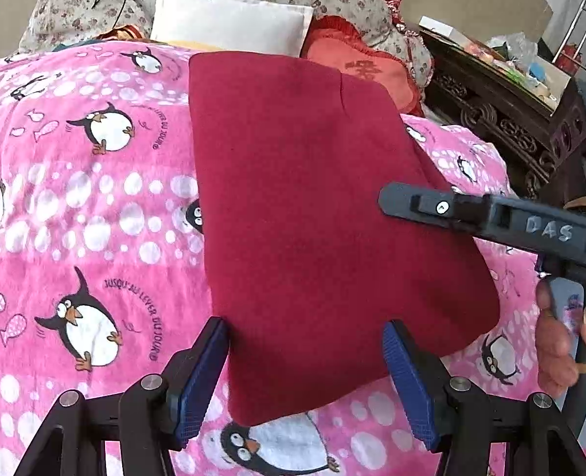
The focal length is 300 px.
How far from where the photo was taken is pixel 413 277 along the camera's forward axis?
0.16 metres

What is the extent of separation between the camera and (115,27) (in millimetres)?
518

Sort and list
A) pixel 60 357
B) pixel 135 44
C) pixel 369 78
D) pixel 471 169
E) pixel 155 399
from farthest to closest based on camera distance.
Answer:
pixel 369 78 → pixel 471 169 → pixel 135 44 → pixel 60 357 → pixel 155 399

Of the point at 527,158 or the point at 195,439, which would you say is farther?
the point at 527,158

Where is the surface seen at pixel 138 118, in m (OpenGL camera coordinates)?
(-0.118, 0.092, -0.194)

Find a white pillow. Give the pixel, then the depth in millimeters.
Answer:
(231, 21), 593 millimeters

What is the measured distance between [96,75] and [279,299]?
0.26 meters

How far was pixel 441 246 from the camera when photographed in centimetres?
16.6

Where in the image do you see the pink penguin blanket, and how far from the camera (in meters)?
[64,226], 0.138 meters

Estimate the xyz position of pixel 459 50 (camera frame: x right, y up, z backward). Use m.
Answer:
(0.756, 0.884, -1.028)

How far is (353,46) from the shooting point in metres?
0.75

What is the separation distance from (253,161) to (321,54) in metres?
0.75

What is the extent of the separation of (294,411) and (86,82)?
0.964ft

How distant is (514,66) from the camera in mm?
1115

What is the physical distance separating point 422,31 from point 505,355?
60.45 inches

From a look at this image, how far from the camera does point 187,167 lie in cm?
19.7

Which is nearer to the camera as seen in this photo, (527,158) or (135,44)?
(135,44)

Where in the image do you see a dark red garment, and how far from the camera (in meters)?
(323, 226), 0.156 meters

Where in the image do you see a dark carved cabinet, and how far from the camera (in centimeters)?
[505,119], 91.2 centimeters

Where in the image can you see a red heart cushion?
[358, 70]

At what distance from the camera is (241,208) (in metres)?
0.15

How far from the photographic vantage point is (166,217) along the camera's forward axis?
17.4cm
